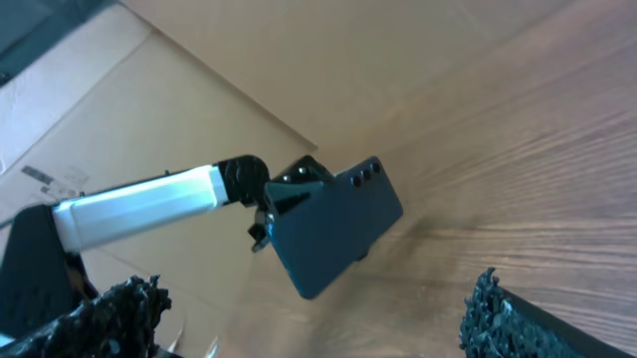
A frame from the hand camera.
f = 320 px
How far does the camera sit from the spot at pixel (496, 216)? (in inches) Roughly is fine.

Its depth is about 15 inches.

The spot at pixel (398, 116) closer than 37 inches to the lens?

yes

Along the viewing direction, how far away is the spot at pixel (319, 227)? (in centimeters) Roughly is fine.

Close to 29 centimeters.

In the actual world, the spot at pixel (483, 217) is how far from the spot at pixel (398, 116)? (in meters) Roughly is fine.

I'd say 0.39 meters.

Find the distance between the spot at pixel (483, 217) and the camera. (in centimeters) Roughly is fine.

40 centimeters or so.

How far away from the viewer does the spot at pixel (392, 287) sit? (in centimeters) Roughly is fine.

46 centimeters or so.

